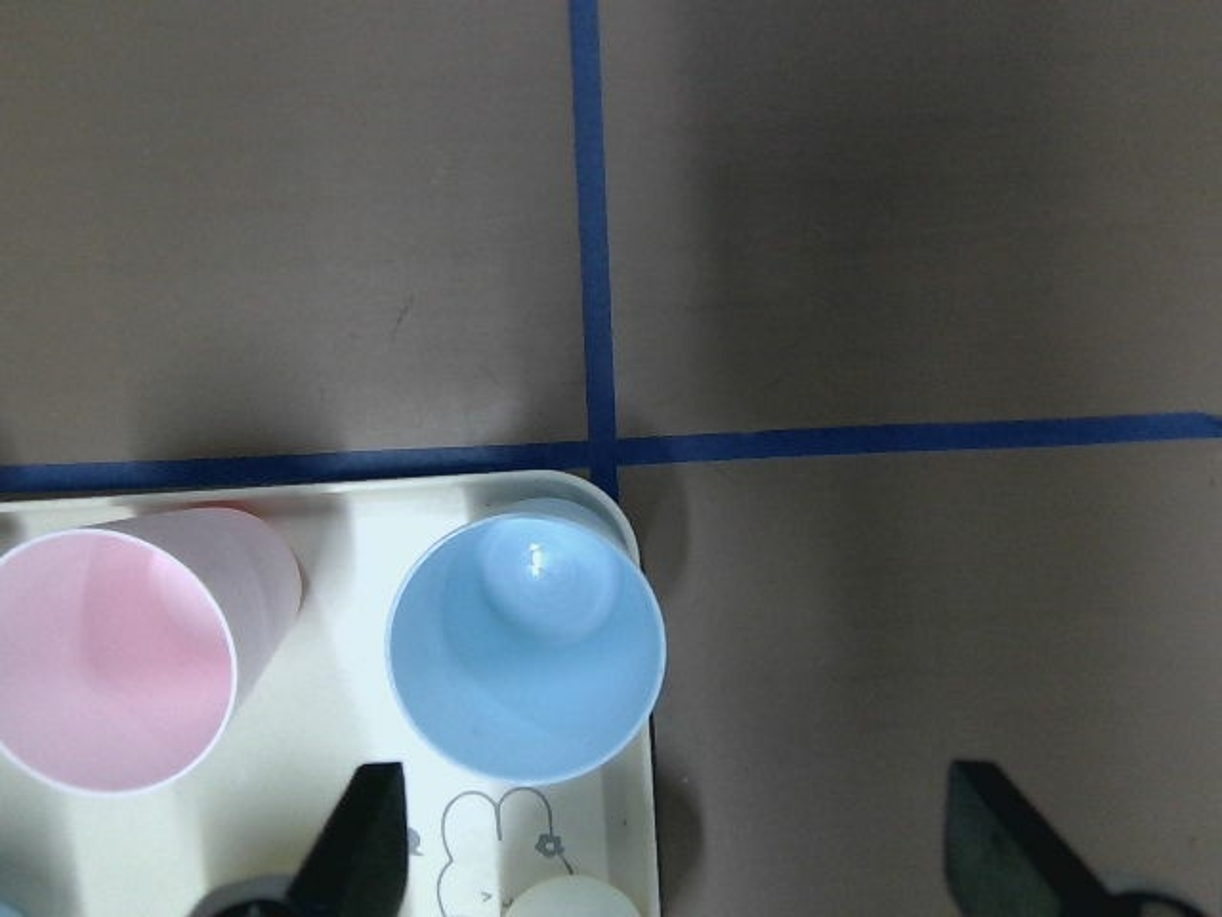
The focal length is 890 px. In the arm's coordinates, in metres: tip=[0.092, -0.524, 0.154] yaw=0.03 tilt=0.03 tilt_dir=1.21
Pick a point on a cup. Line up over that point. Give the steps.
Cup: pixel (142, 625)
Spot straight below the gripper: (659, 643)
Gap right in the image ≈ -0.174 m
Gap up in the image ≈ -0.007 m (as if seen from straight overhead; perspective puts the point's pixel above the landing spot)
Image right, in the arm's axes = (cos(yaw), sin(yaw)) = (cos(0.03), sin(0.03)) = (1.000, 0.030)
Image up, in the arm's axes = (-sin(yaw), cos(yaw)) = (-0.030, 1.000)
Move = gap right · image right + gap up · image up = -0.174 · (1.000, 0.030) + (-0.007) · (-0.030, 1.000) = (-0.174, -0.012) m
New position = tip + move = (0.092, -0.524) + (-0.174, -0.012) = (-0.082, -0.536) m
Length of the move = √((-0.174)² + (-0.012)²) = 0.174 m
Lined up before moving (within 0.02 m)? 0.174 ≥ 0.02, so no
